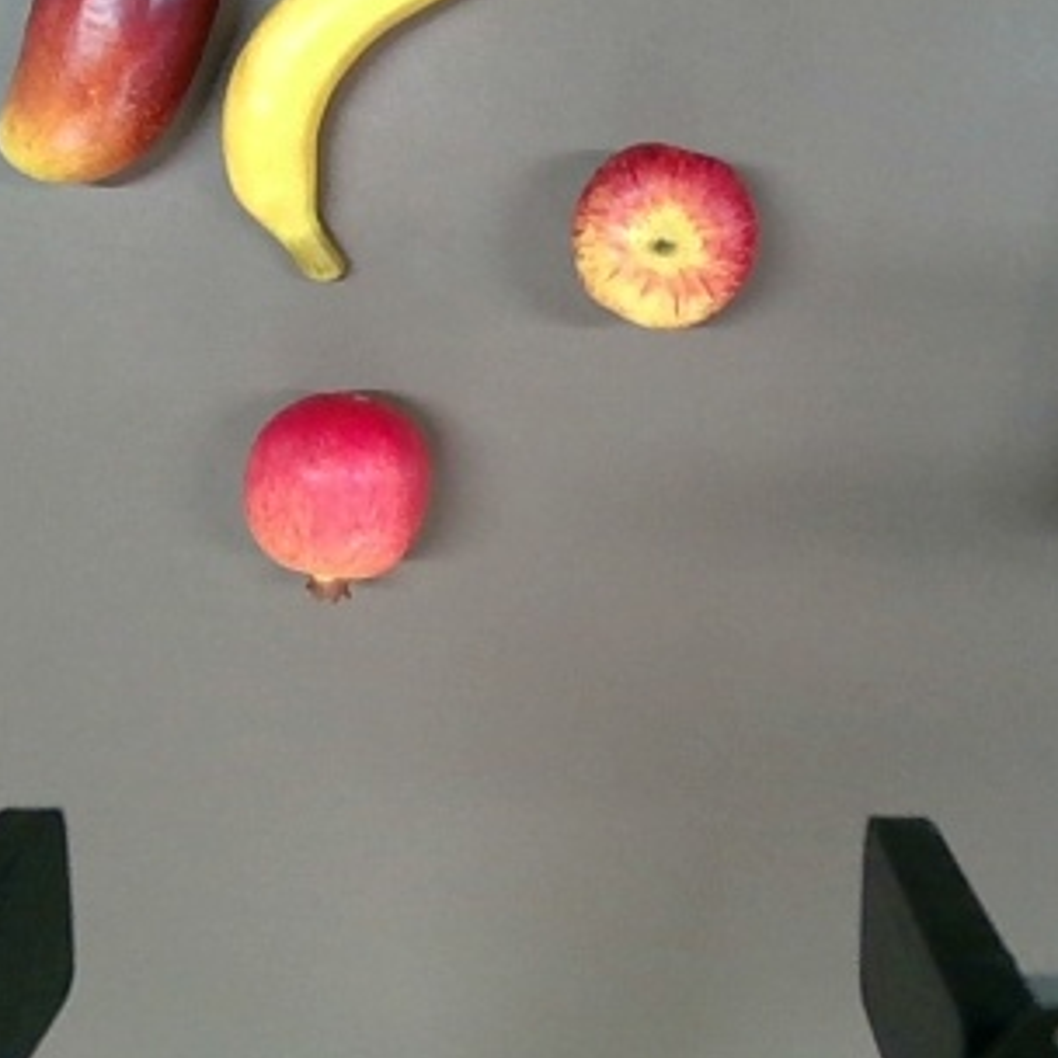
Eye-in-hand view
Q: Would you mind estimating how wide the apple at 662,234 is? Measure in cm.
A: 7.2 cm.
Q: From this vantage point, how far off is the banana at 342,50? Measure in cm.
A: 54.1 cm.
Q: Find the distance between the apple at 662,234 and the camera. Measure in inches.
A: 20.5 in.
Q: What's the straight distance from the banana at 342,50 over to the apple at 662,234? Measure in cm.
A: 14.9 cm.
